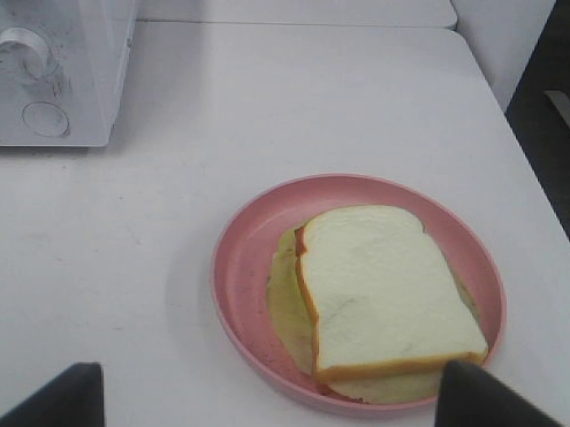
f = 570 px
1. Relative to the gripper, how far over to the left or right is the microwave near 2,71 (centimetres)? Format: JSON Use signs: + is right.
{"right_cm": -20.0}
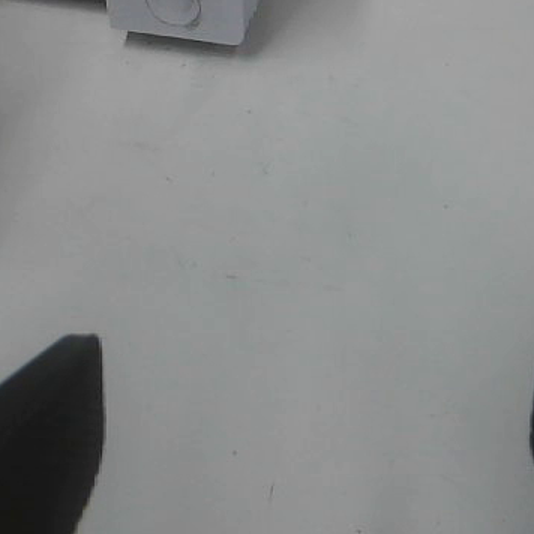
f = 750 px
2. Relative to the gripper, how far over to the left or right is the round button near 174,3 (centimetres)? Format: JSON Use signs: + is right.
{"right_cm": -8.9}
